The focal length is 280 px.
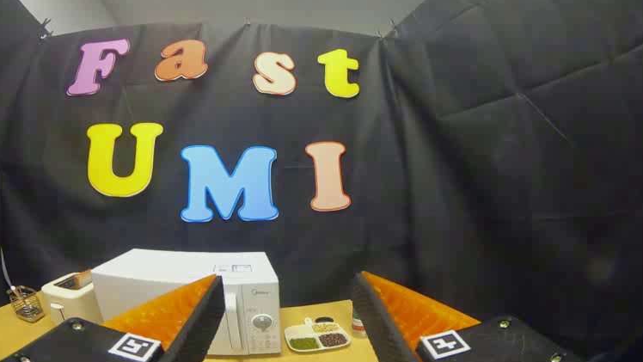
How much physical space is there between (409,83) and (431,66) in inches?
6.01

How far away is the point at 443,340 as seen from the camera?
78 millimetres

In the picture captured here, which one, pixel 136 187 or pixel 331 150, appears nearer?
pixel 136 187

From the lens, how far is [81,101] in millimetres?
784

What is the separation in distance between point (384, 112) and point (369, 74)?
0.233 metres

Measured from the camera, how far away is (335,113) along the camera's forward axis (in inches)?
44.12

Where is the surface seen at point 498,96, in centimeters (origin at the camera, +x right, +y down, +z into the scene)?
(46.1, -23.5, 58.9)

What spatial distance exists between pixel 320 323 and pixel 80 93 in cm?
130.9

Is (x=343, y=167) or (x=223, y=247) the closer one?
(x=223, y=247)

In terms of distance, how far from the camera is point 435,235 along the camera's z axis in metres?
0.820

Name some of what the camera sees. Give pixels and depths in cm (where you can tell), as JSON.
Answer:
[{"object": "white toaster", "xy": [70, 297]}, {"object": "small wire basket", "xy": [27, 304]}, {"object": "white microwave", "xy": [260, 299], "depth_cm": 49.5}]

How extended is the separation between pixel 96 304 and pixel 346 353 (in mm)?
627

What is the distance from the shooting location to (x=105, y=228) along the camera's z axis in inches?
30.35

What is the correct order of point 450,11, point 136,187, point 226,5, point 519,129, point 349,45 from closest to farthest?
point 519,129, point 450,11, point 136,187, point 349,45, point 226,5

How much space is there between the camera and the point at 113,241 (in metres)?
0.774

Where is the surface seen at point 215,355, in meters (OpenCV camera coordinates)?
(-0.223, 0.460, 0.486)

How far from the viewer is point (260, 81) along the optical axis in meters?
1.047

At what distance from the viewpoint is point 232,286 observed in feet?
1.577
